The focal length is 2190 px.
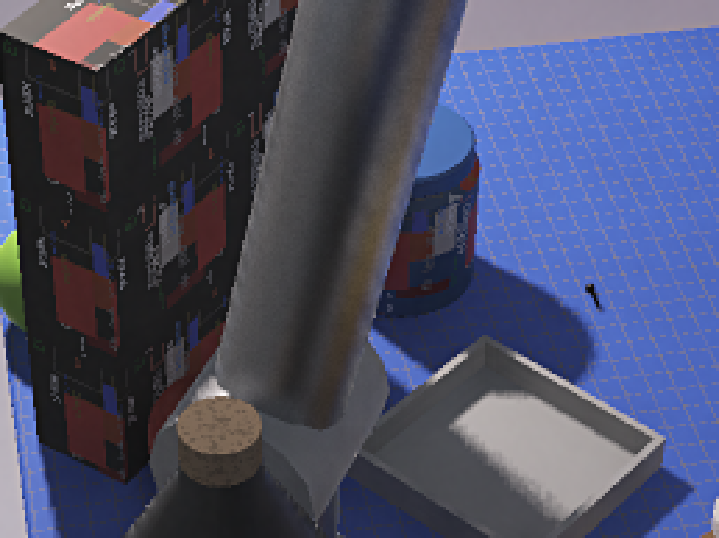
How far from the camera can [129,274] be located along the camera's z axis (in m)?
1.11

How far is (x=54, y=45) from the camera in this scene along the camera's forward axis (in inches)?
40.49

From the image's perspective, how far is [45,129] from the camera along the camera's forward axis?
105.7cm

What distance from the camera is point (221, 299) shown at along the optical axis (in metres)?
1.21

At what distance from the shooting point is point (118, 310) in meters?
1.11

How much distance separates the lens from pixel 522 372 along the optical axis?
4.080ft

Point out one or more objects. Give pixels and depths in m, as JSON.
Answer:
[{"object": "box", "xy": [143, 154], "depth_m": 1.077}]

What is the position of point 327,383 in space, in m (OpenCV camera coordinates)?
(-0.014, 0.050, 0.954)

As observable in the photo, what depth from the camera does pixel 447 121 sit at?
127.4cm

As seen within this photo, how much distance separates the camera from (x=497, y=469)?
1.20 metres

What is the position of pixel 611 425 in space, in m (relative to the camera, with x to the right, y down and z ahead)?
(0.139, 0.086, 1.214)
